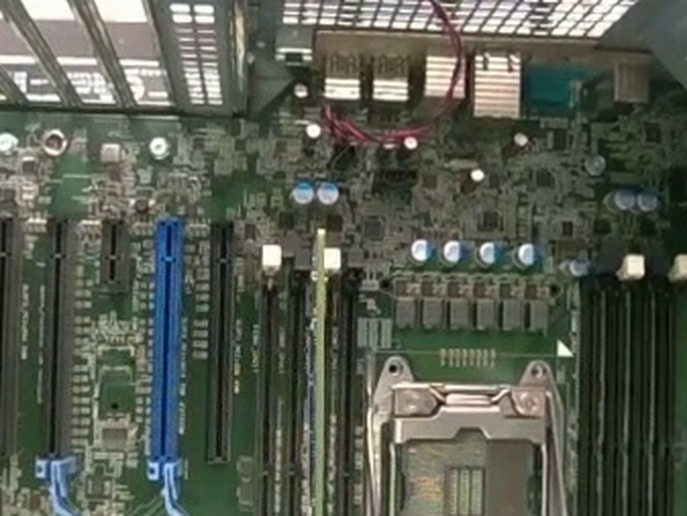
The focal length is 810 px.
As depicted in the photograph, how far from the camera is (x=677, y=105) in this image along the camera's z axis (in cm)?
34.3

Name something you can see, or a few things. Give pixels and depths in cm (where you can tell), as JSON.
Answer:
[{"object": "processor socket", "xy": [461, 482], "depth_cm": 30.6}, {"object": "ram", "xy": [319, 451]}]

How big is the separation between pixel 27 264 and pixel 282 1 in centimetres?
13.5

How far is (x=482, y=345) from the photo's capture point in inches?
12.51

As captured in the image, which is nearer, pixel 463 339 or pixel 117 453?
pixel 117 453

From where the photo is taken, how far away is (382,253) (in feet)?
1.04

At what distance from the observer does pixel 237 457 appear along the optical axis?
0.30 metres

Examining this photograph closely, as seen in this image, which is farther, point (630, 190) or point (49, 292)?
point (630, 190)

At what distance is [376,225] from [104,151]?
10.9 cm

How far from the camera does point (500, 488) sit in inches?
12.12

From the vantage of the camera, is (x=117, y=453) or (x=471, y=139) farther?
(x=471, y=139)

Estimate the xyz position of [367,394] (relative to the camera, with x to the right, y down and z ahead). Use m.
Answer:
(0.009, 0.053, 0.308)

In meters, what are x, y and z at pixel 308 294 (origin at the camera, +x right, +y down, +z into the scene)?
(-0.014, 0.014, 0.310)

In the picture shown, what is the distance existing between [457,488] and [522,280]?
0.280ft

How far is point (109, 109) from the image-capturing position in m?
0.31

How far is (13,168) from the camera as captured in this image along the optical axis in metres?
0.31

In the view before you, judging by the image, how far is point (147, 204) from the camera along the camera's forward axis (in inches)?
12.13

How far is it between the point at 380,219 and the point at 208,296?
73 millimetres
